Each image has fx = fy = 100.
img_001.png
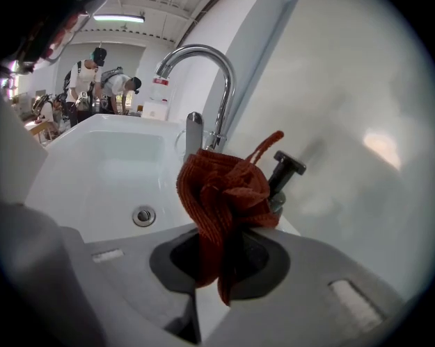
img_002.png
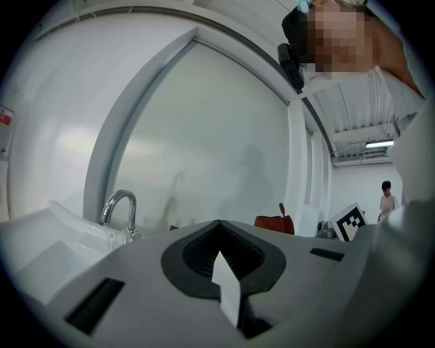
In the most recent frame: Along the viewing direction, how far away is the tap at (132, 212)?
27.7 centimeters
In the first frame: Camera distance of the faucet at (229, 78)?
14.9 centimeters
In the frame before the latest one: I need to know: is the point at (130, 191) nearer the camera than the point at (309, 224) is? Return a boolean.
False
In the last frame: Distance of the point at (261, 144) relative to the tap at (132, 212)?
100.6 centimeters
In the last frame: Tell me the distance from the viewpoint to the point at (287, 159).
111.5 centimeters
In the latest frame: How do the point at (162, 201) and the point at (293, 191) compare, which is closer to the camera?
The point at (162, 201)
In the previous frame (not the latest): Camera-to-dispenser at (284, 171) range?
10.0 centimeters
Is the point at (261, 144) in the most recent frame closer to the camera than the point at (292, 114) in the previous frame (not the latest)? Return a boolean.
False
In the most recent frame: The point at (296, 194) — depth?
99.6 centimeters
